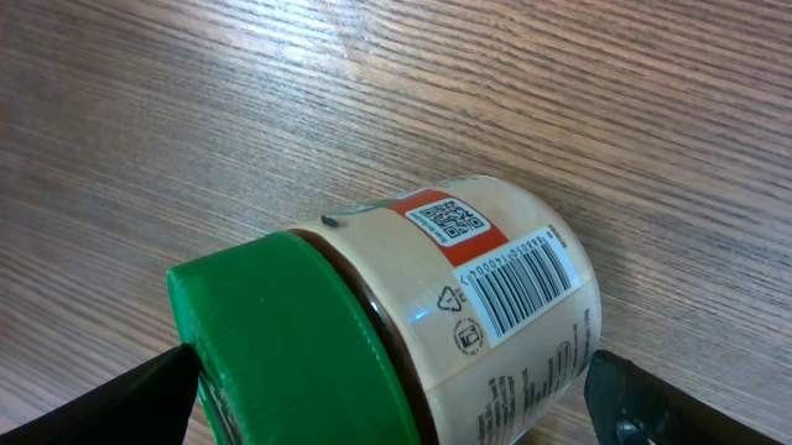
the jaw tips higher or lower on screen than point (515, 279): lower
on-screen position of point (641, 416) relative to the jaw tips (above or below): below
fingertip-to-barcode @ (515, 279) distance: 36 mm
